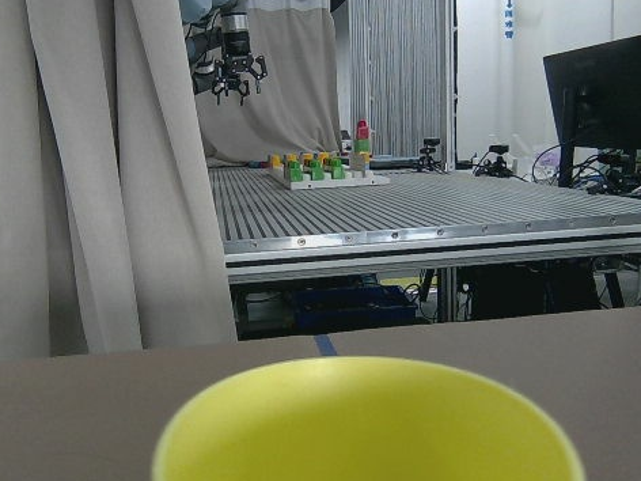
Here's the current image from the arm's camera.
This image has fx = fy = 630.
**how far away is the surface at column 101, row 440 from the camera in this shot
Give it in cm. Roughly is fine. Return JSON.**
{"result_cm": 31}

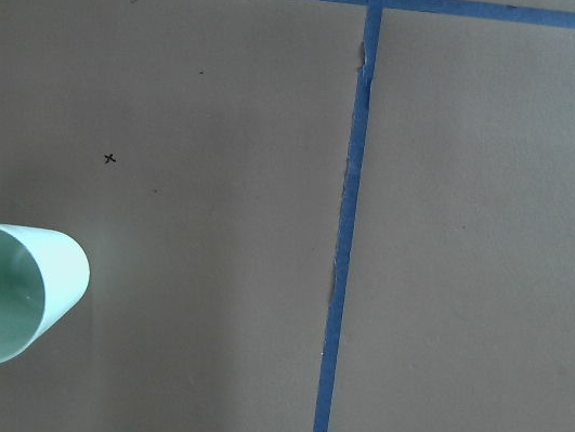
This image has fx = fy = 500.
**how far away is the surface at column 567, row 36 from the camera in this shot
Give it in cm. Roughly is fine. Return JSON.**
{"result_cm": 34}

